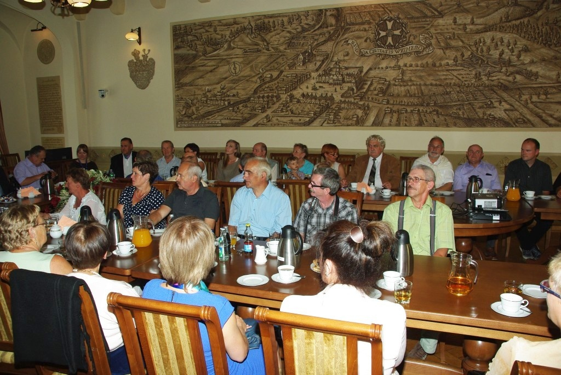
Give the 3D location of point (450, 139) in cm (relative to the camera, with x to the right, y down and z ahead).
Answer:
(231, -65, 568)

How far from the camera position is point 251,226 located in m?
3.32

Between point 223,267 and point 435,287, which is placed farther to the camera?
point 223,267

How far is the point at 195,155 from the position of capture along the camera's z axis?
546cm

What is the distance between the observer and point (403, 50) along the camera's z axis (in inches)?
226

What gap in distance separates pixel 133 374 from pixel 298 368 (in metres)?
0.67

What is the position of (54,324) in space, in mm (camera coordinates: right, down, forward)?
(-861, 522, 1594)

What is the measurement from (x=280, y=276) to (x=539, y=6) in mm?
5163

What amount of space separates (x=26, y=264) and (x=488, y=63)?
5531 millimetres

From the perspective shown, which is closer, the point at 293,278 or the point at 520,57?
the point at 293,278

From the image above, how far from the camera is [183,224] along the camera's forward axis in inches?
64.7

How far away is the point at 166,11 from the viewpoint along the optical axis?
23.2 ft

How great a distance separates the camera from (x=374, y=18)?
19.1 feet

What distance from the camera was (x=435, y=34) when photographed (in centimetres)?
557

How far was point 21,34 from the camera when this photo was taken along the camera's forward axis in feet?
27.0

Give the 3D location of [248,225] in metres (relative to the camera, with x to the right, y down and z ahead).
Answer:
(-0.20, 0.24, 2.62)

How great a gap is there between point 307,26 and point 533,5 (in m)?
2.92

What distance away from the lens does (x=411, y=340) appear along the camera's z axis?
2.88m

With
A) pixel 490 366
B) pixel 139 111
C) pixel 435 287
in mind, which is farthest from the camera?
pixel 139 111

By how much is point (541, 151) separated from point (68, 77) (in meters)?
7.78

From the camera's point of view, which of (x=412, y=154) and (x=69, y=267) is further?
(x=412, y=154)

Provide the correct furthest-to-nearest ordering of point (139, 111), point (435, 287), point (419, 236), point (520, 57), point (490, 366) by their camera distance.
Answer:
point (139, 111) → point (520, 57) → point (419, 236) → point (435, 287) → point (490, 366)

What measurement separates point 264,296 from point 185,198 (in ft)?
5.31
